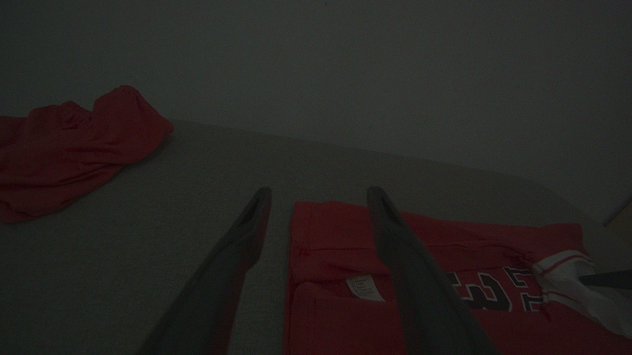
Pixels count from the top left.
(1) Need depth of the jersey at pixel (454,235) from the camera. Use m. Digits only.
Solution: 0.263
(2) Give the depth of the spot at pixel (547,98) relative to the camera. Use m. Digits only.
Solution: 0.655
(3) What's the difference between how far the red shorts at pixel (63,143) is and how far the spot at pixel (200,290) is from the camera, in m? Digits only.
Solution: 0.167
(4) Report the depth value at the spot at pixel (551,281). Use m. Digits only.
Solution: 0.247
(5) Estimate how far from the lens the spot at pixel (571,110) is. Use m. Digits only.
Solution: 0.680
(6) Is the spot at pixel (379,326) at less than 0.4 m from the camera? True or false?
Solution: true
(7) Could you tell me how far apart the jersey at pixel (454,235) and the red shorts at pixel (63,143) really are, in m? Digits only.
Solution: 0.423
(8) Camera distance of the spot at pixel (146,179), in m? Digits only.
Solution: 0.262
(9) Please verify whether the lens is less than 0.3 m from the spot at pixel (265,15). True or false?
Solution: false
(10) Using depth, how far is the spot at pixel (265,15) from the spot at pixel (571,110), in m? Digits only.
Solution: 0.903
